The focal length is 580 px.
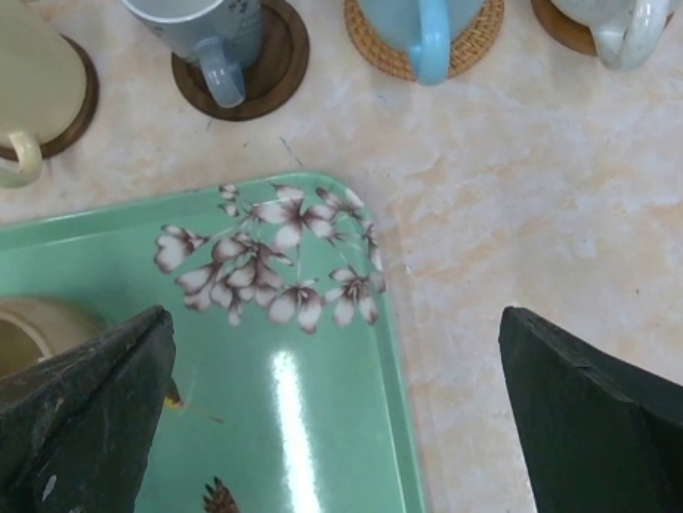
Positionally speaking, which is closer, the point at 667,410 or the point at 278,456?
the point at 667,410

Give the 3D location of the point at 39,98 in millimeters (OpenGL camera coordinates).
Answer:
(-175, 92, -334)

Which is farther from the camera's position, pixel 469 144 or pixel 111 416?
pixel 469 144

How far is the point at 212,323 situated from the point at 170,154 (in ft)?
0.364

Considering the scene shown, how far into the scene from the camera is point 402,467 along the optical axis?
325 mm

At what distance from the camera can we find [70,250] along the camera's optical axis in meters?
0.362

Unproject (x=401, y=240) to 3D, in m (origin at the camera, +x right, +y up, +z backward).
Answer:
(0.036, 0.010, -0.348)

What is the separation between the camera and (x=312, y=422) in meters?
0.334

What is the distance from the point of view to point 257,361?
342 mm

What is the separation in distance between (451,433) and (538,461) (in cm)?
21.8

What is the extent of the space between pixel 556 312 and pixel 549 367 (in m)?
0.235

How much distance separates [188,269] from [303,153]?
0.330ft

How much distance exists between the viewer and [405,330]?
13.40 inches

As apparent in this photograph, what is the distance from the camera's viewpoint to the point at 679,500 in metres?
0.071

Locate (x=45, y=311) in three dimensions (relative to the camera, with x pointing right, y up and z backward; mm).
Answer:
(-147, -27, -290)

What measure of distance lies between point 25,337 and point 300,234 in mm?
162

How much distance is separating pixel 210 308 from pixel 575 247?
219 mm

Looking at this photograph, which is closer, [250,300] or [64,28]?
[250,300]

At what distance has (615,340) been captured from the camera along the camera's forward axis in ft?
1.078

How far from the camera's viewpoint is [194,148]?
0.368 m

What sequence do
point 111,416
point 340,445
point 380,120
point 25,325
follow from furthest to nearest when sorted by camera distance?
point 380,120, point 340,445, point 25,325, point 111,416

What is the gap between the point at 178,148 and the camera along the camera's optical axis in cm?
36.9

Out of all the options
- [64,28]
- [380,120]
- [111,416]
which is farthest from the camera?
[64,28]
